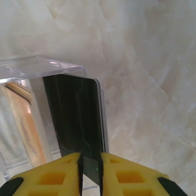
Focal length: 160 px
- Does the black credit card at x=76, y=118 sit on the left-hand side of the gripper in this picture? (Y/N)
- Y
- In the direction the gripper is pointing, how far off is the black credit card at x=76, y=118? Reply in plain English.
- Measured along the approach axis, the fingertips are short of the black credit card at x=76, y=118 by 3 centimeters.
